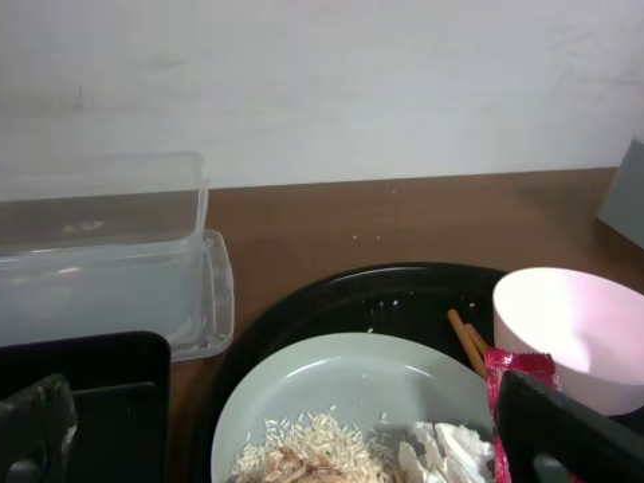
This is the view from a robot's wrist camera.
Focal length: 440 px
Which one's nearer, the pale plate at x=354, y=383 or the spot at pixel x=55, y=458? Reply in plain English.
The nearer one is the spot at pixel x=55, y=458.
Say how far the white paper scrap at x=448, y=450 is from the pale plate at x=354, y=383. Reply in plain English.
I get 84 millimeters.
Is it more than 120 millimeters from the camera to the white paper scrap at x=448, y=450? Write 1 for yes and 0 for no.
1
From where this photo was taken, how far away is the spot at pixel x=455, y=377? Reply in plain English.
The spot at pixel x=455, y=377 sits about 307 millimeters away.
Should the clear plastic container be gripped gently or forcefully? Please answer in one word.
Gently
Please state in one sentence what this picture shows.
The picture shows a brown tabletop holding clear plastic containers and a black round tray, on which rest a pale dish of rice-like grains and crumpled white material, a pinkish-white bowl and a shiny red wrapper.
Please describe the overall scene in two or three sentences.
A brown table stands against a plain, pale wall, with transparent plastic containers and a black rectangular tray on the left. A round black tray near the centre holds a pale dish with scattered grains and crumpled white pieces, as well as brown sticks and a light-coloured bowl. Dark gripper parts are visible at the lower edges, and a shiny red packet appears beside the one on the right.
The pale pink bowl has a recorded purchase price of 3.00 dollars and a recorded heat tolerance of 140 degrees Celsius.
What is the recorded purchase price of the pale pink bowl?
The recorded purchase price of the pale pink bowl is 3.00 dollars.
